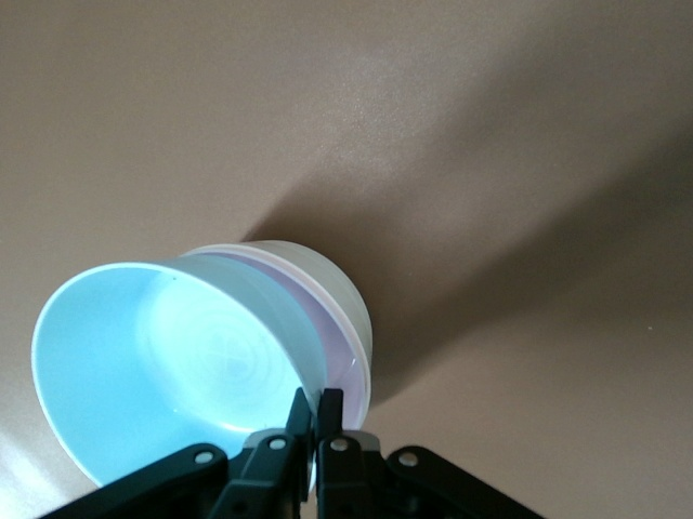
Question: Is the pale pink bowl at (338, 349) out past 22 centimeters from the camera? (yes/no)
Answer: No

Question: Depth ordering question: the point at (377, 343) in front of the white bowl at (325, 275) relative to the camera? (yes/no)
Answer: No

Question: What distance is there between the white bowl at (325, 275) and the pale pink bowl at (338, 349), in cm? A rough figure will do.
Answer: 4 centimeters

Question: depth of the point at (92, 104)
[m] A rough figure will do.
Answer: 0.24 meters

